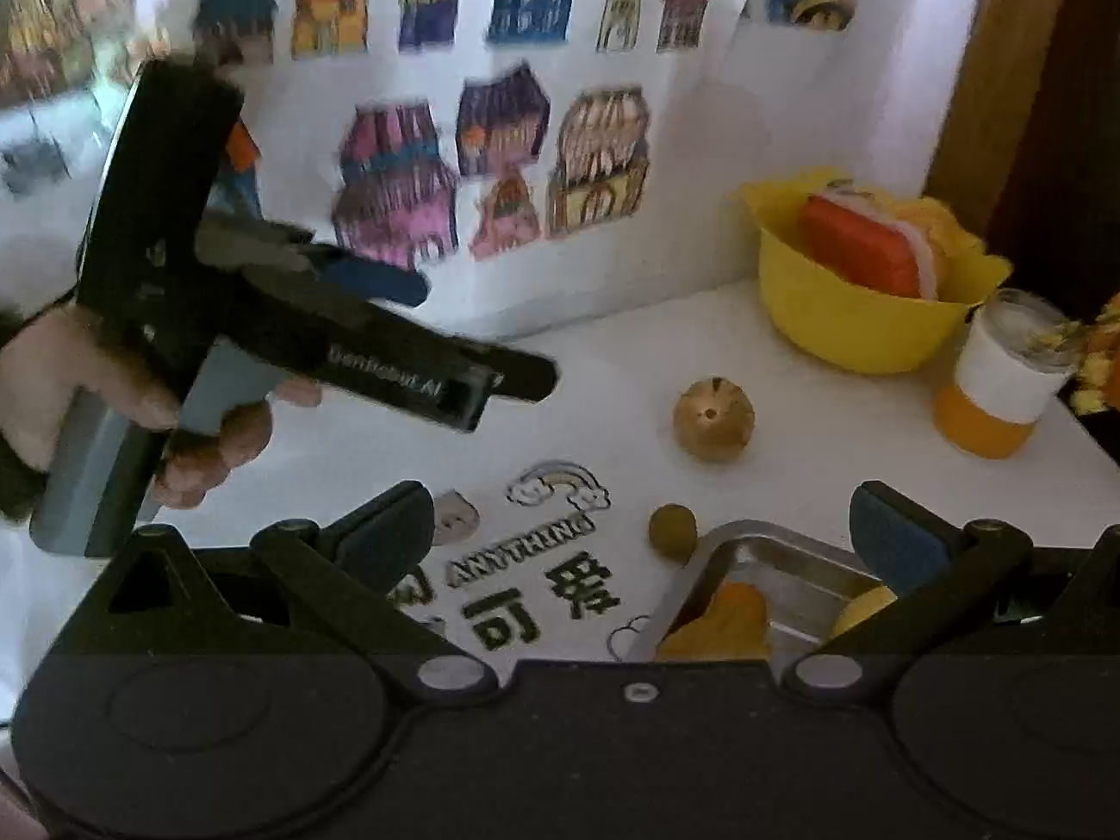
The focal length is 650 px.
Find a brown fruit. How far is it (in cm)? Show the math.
Location: (712, 416)
Opposite edges: (714, 377), (714, 461)
Apparent span = 461 - 377 = 84 px
Real span ≈ 5.1 cm
Depth = focal length × real span / apparent span = 650 × 5.1 / 84 = 39.5 cm
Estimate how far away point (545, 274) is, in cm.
44.4
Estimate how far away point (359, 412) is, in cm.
38.4
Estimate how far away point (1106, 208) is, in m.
0.585
